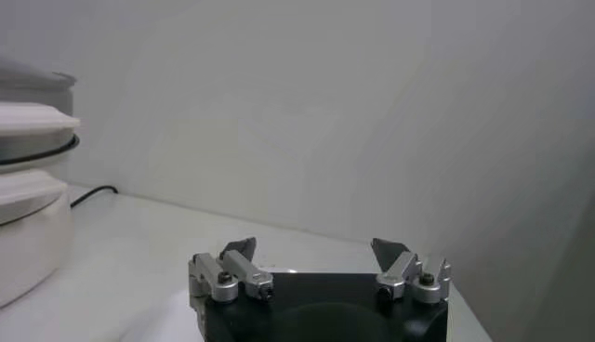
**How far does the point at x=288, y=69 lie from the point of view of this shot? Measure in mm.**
Its depth is about 521 millimeters.

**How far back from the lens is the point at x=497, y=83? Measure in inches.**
Roughly 19 inches.

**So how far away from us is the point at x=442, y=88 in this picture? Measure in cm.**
50 centimeters, roughly.

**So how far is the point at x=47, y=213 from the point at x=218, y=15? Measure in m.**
Straight line: 0.39 meters.

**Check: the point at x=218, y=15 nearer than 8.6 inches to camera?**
Nope.

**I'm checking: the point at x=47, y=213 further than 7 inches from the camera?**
Yep.

